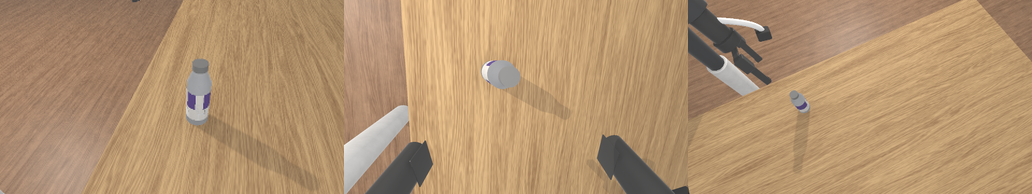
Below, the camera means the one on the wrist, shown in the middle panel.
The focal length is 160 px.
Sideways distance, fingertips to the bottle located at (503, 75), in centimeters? 1.4 cm to the left
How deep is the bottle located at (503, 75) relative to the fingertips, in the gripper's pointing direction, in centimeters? Approx. 14.5 cm
